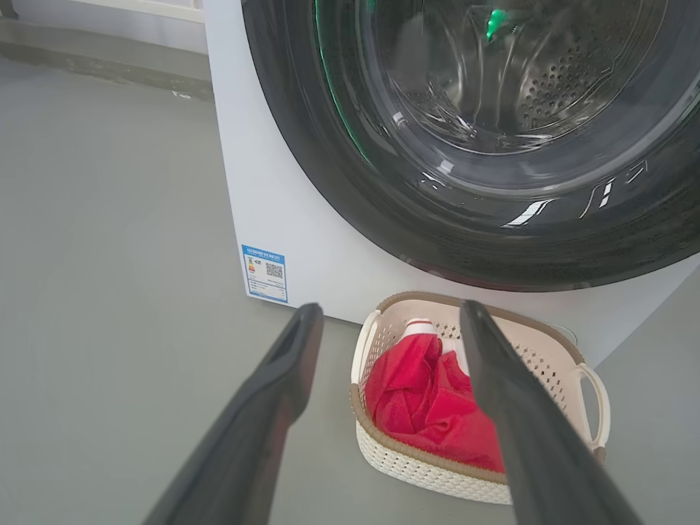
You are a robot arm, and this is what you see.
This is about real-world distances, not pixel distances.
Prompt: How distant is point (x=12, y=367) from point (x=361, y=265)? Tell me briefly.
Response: Estimated: 511 millimeters.

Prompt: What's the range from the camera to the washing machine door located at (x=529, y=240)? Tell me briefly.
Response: Close to 360 millimeters.

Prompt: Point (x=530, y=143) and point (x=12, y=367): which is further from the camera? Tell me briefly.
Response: Probably point (x=12, y=367).

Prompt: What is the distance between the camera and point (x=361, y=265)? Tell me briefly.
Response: 508 millimeters or so.

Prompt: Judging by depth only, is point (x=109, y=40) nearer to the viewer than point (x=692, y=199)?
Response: no

